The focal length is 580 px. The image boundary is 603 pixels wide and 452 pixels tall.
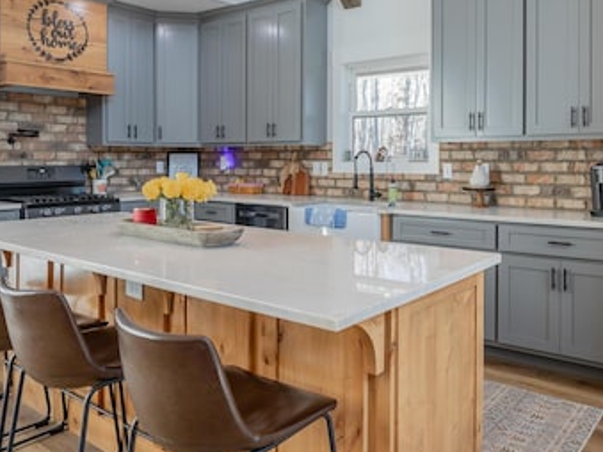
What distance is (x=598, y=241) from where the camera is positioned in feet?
9.95

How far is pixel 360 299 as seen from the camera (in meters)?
1.47

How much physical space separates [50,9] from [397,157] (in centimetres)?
306

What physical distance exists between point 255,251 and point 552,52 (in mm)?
2372

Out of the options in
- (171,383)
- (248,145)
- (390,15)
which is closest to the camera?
(171,383)

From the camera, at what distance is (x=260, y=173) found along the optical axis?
578 cm

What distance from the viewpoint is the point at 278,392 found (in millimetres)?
1739

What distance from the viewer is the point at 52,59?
488 centimetres

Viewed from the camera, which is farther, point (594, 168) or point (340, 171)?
point (340, 171)

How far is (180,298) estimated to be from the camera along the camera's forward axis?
87.9 inches

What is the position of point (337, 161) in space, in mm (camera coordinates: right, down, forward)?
(327, -581, 5116)

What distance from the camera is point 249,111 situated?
532cm

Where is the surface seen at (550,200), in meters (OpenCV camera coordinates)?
(1.71, -0.18, 3.82)

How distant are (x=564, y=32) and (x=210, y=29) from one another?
3450 mm

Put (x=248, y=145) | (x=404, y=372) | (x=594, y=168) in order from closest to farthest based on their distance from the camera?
(x=404, y=372)
(x=594, y=168)
(x=248, y=145)

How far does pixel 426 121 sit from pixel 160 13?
2.84 m

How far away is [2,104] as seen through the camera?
506 cm

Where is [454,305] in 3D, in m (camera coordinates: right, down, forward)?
(0.52, 0.26, 1.94)

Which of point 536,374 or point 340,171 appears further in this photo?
point 340,171

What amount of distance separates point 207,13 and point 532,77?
3.38m

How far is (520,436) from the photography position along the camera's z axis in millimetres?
2654

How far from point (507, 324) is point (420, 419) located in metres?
1.88

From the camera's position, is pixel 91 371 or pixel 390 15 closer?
pixel 91 371
